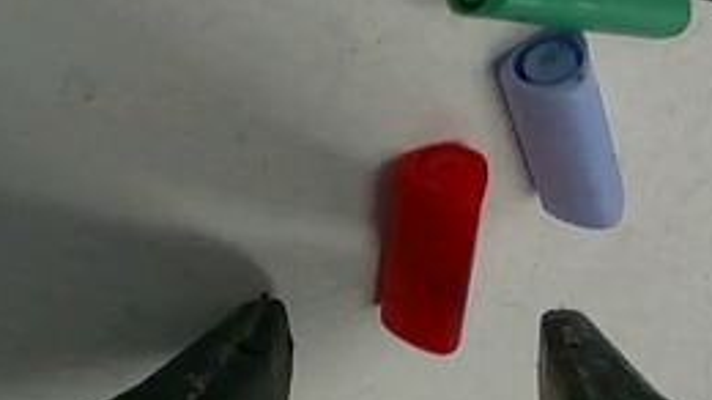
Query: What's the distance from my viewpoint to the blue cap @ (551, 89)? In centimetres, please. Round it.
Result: 14 cm
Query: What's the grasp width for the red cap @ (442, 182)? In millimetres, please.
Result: 12 mm
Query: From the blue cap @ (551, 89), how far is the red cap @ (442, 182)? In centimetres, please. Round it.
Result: 2 cm
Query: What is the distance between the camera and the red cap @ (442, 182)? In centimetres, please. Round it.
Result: 14 cm
